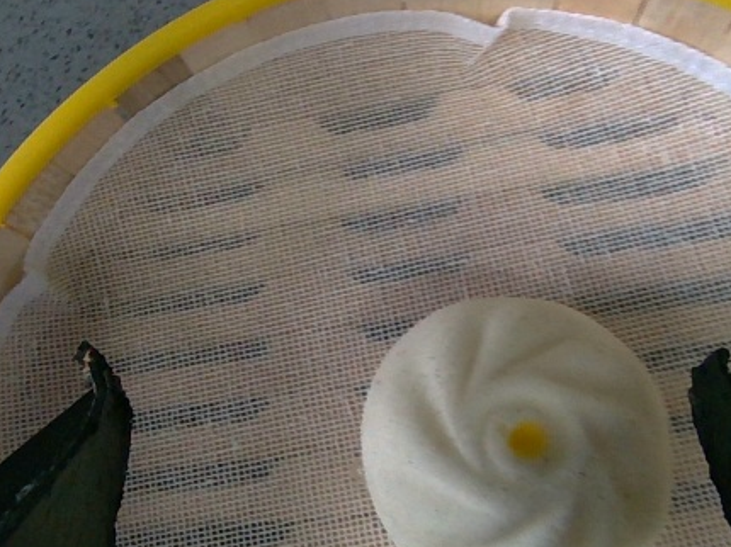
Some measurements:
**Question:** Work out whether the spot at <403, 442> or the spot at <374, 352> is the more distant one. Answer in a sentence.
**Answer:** The spot at <374, 352> is further.

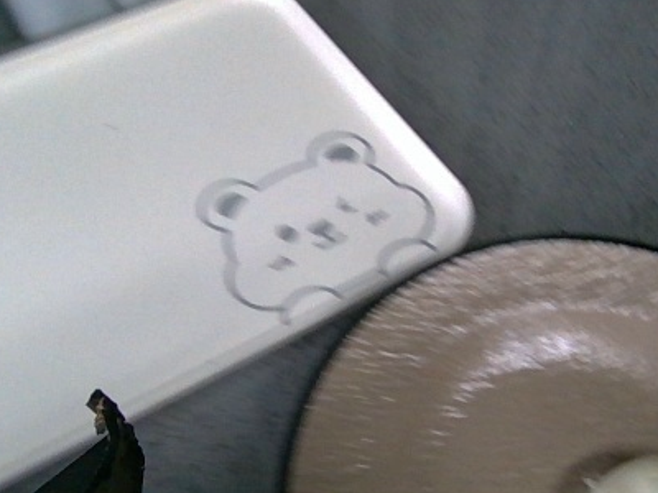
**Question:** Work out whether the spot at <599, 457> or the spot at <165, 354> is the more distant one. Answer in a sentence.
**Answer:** The spot at <165, 354> is further.

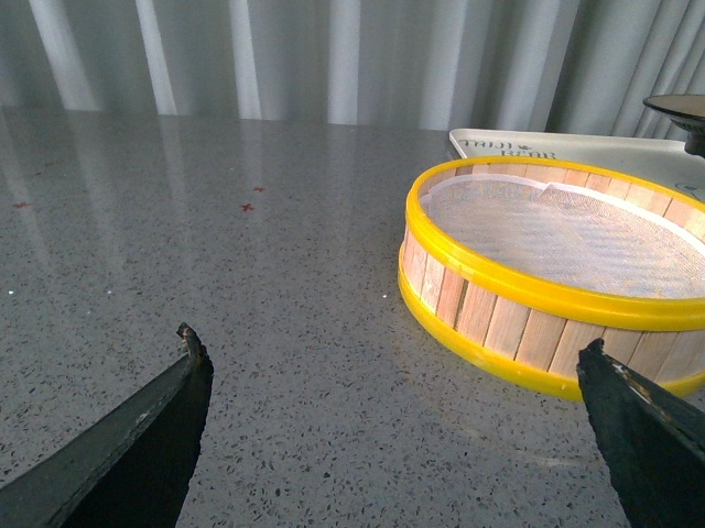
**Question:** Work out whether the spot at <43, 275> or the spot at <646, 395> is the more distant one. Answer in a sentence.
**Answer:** The spot at <43, 275> is further.

